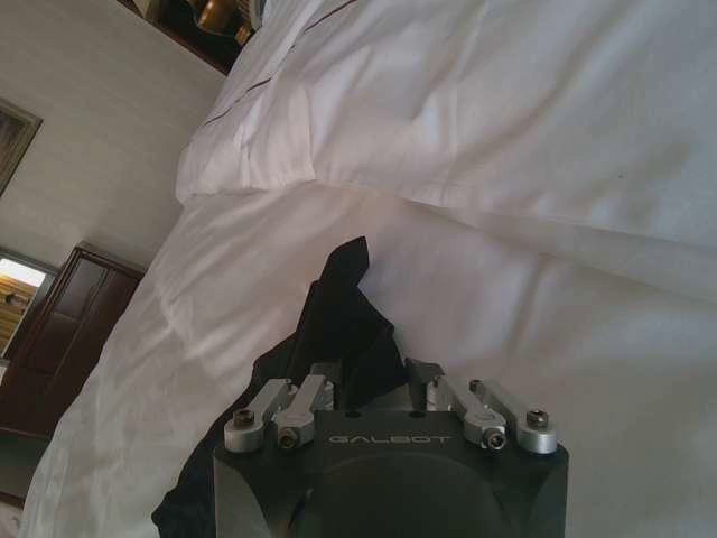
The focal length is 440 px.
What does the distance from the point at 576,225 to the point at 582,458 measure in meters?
0.094

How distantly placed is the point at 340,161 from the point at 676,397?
0.826 feet

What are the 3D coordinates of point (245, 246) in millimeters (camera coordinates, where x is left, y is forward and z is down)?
(146, 594, -36)

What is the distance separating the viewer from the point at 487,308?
0.791ft

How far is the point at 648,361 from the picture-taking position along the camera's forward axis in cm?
17.5

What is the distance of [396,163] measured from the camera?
0.269 metres

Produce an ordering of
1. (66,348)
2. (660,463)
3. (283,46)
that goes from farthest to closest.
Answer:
(66,348), (283,46), (660,463)

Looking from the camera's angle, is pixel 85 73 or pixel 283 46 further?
pixel 85 73

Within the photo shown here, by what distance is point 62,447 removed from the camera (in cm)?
106.7

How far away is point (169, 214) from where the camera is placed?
321.2cm

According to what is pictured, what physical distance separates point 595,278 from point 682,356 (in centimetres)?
4.8

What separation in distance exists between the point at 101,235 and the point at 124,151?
60.7cm

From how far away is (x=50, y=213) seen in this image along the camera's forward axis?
2871 mm

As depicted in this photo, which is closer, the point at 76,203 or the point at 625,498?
the point at 625,498

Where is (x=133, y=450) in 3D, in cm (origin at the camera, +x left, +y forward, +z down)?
(29.8, 58.9, 24.0)

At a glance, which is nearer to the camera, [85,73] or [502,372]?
[502,372]

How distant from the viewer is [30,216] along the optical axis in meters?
2.825

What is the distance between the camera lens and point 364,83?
303 millimetres

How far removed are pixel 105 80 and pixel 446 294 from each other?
11.245ft

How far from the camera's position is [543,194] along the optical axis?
0.180 meters

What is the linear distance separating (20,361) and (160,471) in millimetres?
2665

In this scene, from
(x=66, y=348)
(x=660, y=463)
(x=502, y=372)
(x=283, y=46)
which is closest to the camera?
(x=660, y=463)

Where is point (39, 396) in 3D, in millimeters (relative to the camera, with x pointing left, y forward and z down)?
(1860, 2570, 733)
